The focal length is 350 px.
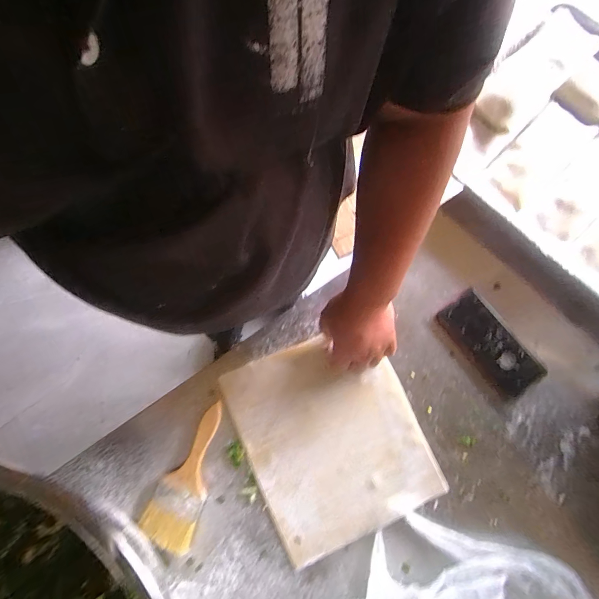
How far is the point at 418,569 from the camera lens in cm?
46.1

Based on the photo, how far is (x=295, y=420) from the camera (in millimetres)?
505

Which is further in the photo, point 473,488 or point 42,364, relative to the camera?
point 42,364

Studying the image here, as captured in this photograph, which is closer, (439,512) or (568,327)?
(439,512)

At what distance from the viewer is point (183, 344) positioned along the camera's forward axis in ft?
4.264

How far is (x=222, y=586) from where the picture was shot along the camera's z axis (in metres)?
0.468

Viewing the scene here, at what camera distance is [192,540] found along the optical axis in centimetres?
47.7

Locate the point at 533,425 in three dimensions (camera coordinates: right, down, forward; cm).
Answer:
(33.4, 18.0, 49.3)

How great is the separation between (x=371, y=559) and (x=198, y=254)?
451 millimetres

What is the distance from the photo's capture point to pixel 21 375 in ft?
4.204

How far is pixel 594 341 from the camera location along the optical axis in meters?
0.526

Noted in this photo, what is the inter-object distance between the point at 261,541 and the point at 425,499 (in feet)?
0.764

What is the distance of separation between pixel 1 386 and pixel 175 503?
120.3 cm

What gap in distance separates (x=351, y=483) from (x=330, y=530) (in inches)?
2.59

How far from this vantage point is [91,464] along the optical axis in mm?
505

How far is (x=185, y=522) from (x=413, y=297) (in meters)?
0.452

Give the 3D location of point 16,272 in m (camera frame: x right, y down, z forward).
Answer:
(-1.124, -0.106, 1.375)

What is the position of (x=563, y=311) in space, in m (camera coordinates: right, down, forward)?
(0.412, 0.019, 0.541)

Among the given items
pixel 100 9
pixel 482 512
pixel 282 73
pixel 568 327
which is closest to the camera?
pixel 282 73

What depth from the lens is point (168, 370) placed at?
1287mm

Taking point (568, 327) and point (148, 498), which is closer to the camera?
point (148, 498)

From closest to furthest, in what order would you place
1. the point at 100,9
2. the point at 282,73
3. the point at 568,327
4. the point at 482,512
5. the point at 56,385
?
the point at 282,73
the point at 100,9
the point at 482,512
the point at 568,327
the point at 56,385

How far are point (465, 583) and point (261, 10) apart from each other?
23.52 inches
